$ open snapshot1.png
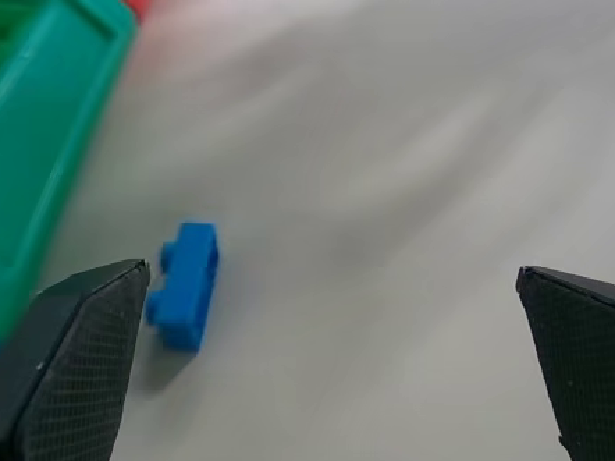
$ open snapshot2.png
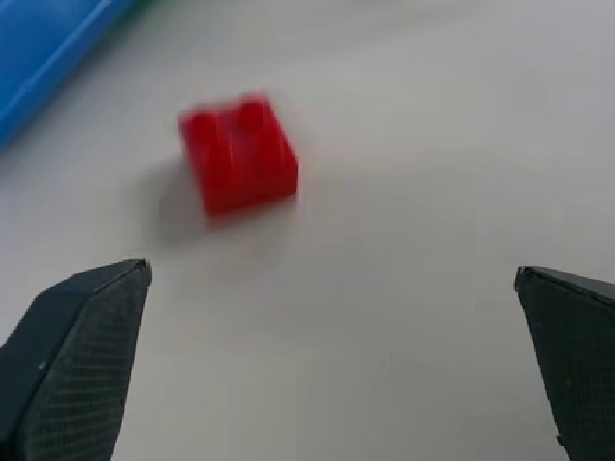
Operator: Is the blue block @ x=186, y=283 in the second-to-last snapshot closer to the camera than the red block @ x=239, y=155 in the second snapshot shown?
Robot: yes
